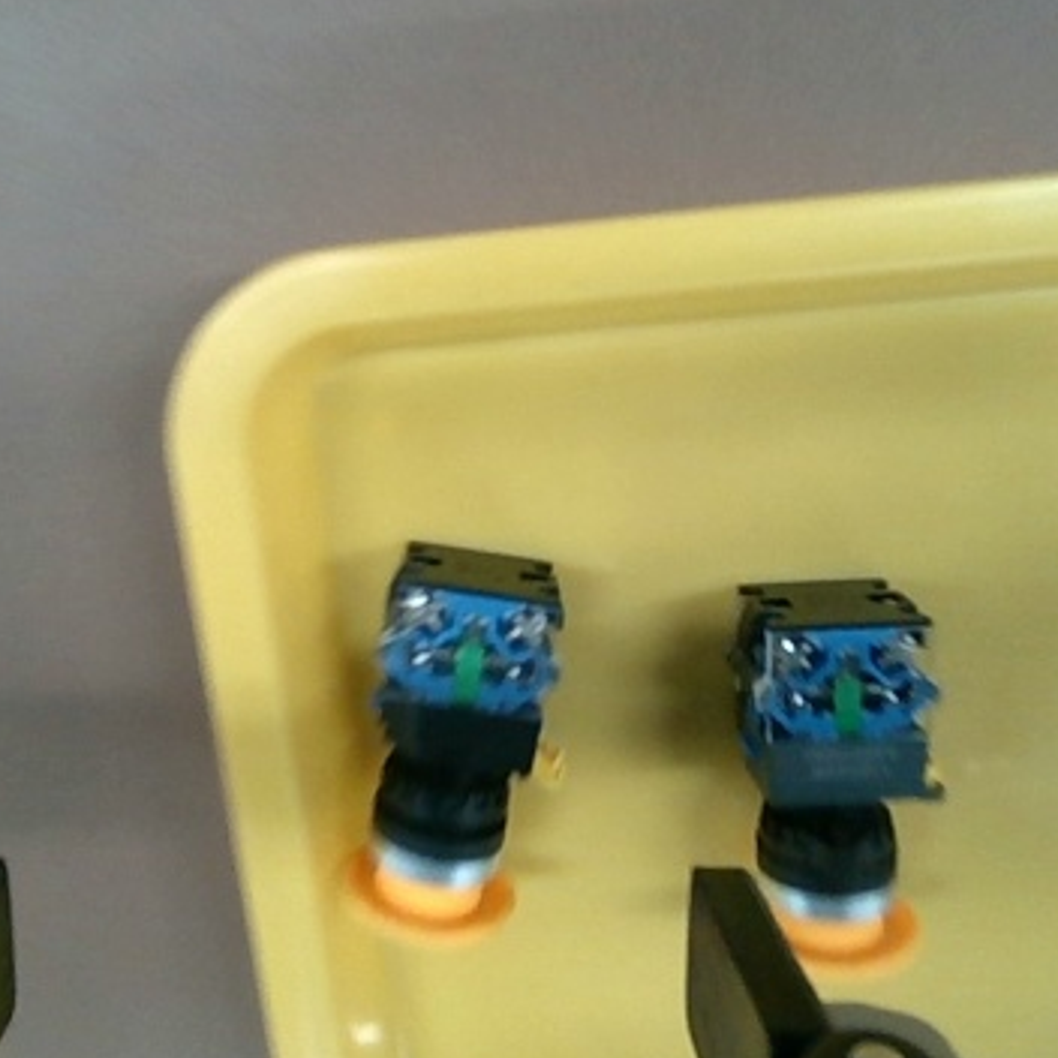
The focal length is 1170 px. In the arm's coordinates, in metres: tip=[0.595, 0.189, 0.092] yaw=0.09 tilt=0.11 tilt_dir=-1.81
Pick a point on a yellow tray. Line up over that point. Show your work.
Yellow tray: pixel (259, 395)
Going straight down, the gripper lands at: (396, 688)
Gap right in the image ~ -0.025 m
Gap up in the image ~ 0.060 m
Image right, in the arm's axes = (cos(yaw), sin(yaw)) = (cos(0.09), sin(0.09)) = (0.996, 0.090)
Image up, in the arm's axes = (-sin(yaw), cos(yaw)) = (-0.090, 0.996)
Move = gap right * image right + gap up * image up = -0.025 * (0.996, 0.090) + 0.060 * (-0.090, 0.996) = (-0.030, 0.058) m
Target = tip + move = (0.595, 0.189) + (-0.030, 0.058) = (0.565, 0.247) m
Distance to move = sqrt((-0.030)**2 + 0.058**2) = 0.065 m
Already lined up (within 0.02 m)? 0.065 >= 0.02, so no
